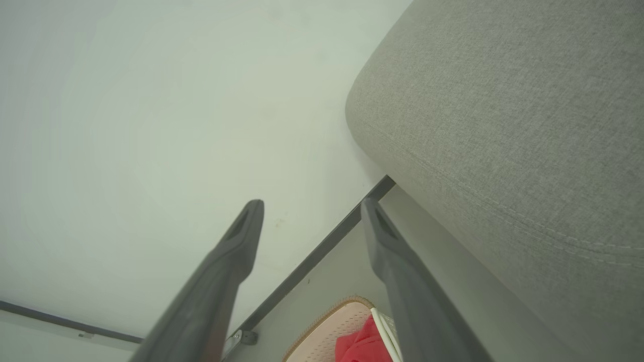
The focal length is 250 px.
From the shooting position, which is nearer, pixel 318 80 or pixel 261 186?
pixel 318 80

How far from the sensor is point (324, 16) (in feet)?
1.523

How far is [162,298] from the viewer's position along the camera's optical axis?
30.59 inches

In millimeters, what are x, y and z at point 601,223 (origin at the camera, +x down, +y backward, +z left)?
(12, -128, -152)

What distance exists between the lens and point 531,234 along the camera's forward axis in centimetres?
16.1

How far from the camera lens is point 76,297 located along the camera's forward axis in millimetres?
699

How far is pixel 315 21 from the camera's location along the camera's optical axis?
46.6cm

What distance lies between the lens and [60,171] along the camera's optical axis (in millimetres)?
507

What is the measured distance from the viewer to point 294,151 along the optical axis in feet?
1.992

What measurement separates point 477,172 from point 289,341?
2.525ft

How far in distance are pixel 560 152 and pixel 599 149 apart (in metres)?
0.019

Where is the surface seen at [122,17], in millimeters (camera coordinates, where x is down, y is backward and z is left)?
(-315, -400, 347)

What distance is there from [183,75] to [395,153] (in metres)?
0.436

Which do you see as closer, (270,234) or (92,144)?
(92,144)

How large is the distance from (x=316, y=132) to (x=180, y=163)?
0.321 metres

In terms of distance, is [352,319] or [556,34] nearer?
[556,34]

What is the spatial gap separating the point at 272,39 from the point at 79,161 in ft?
1.584

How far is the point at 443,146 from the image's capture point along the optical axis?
0.754 ft

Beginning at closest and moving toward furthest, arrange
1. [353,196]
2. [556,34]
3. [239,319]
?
[556,34]
[353,196]
[239,319]

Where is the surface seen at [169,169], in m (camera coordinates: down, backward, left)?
(-0.074, -0.564, 0.355)

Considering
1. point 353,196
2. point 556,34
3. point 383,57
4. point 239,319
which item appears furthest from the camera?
point 239,319

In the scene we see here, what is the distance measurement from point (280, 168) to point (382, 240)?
563mm

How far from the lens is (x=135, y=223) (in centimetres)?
61.7
